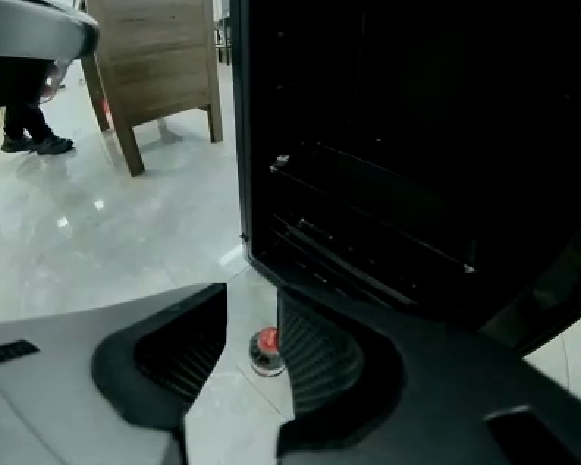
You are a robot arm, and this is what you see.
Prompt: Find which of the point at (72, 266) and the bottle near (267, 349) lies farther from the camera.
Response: the point at (72, 266)

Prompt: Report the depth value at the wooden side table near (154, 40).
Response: 47.2 cm

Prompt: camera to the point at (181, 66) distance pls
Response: 60.4 cm

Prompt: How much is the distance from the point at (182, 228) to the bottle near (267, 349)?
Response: 44.1 cm

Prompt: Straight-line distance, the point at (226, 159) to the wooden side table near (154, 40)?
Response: 53.6 cm

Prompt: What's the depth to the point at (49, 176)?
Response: 66.4 cm

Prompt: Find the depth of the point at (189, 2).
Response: 46.0 cm

